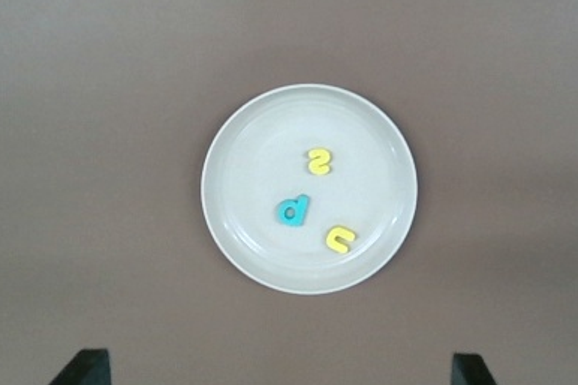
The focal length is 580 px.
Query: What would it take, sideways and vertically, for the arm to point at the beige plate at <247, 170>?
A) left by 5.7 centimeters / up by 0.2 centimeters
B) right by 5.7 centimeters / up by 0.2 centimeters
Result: A)
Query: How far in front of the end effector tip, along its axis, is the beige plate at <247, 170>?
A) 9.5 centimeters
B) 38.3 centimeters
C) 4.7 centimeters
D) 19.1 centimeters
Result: B)
